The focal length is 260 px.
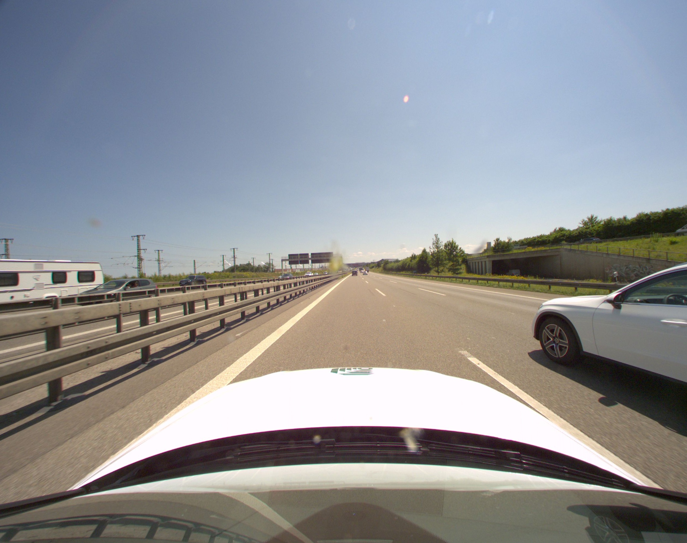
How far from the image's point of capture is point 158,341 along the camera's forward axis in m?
4.20

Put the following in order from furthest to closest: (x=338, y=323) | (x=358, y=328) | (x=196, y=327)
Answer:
(x=338, y=323) > (x=358, y=328) > (x=196, y=327)

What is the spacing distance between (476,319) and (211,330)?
25.4 ft

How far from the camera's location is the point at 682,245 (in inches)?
1255

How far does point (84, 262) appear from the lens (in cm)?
1649

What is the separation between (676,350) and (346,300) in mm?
11561

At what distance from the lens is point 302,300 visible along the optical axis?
14136 millimetres

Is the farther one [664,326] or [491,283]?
[491,283]

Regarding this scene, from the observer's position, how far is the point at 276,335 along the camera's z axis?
618 centimetres

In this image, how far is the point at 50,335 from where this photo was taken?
10.1 ft

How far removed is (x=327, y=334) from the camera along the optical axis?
6.31m

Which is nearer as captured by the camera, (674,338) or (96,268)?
(674,338)

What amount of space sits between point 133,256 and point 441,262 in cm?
7028

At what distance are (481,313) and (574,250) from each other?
2107 inches

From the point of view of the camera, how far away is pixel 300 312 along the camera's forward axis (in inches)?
385

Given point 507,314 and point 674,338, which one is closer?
point 674,338

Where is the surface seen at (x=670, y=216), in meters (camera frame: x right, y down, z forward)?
(58.16, -9.58, 46.39)

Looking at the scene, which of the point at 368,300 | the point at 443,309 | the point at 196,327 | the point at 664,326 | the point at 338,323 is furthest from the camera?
the point at 368,300

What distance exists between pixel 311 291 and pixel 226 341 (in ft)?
49.7

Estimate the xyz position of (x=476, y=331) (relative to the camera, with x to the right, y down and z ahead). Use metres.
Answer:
(3.15, 1.49, 6.31)

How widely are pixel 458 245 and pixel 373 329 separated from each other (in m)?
50.9

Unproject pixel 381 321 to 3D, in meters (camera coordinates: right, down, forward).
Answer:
(1.01, 1.54, 7.80)

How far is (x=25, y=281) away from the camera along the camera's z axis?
507 inches
